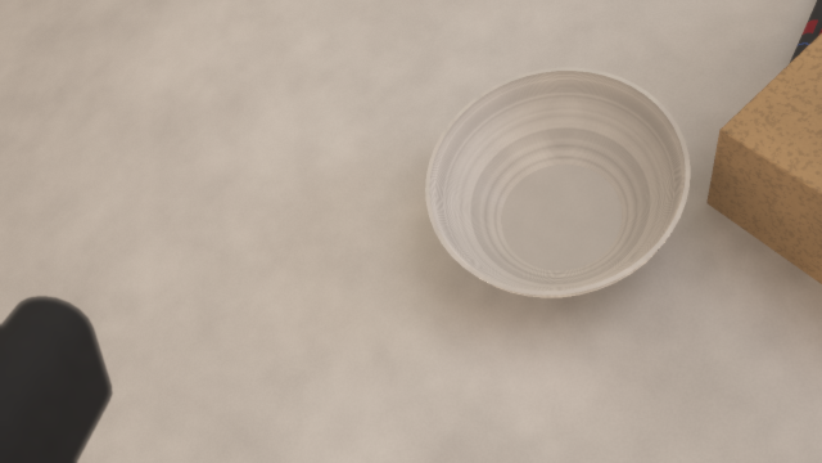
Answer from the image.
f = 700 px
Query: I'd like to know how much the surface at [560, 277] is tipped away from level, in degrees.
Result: about 48°
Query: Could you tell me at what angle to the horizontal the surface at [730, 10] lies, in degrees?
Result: about 0°
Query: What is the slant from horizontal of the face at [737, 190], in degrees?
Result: about 90°
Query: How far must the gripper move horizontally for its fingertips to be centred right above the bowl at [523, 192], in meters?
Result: about 0.123 m
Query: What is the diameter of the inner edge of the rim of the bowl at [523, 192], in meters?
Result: about 0.100 m
